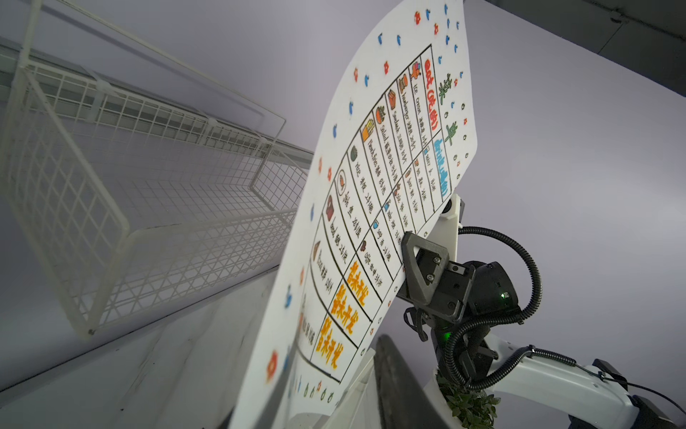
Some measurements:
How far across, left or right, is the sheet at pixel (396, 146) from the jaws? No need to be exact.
I'd say 4 centimeters right.
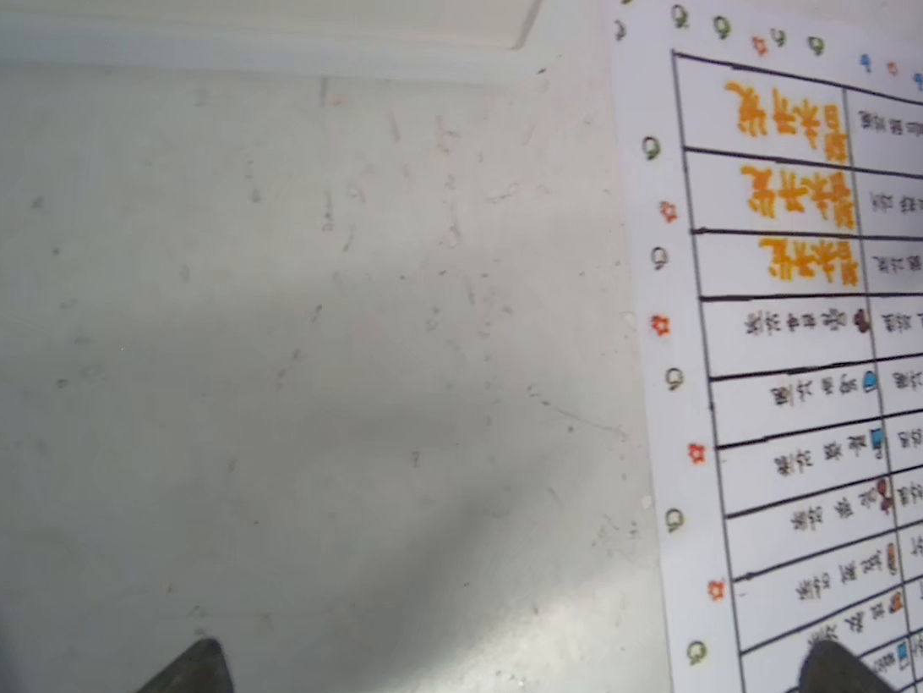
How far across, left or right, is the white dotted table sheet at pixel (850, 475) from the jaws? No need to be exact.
I'd say 11 centimeters right.
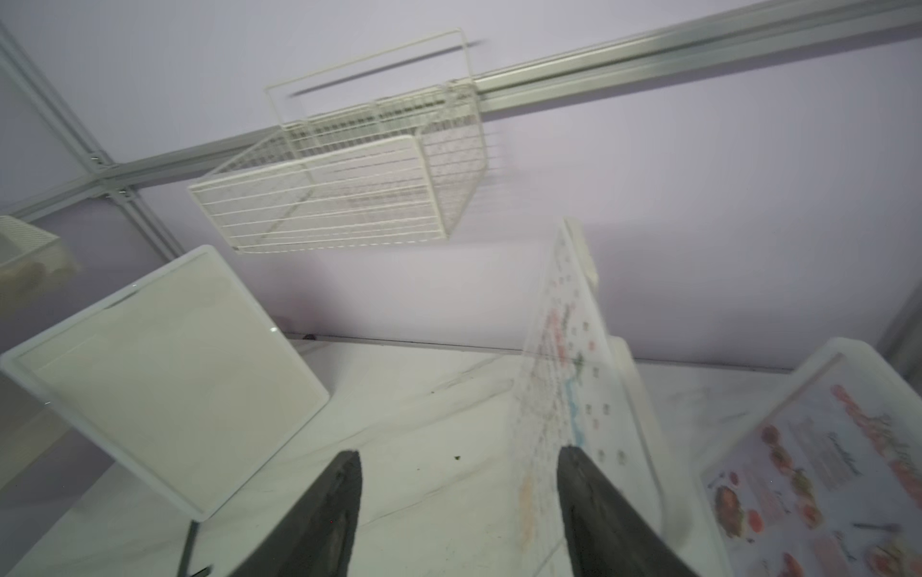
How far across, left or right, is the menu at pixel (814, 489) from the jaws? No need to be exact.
I'd say 26 centimeters right.
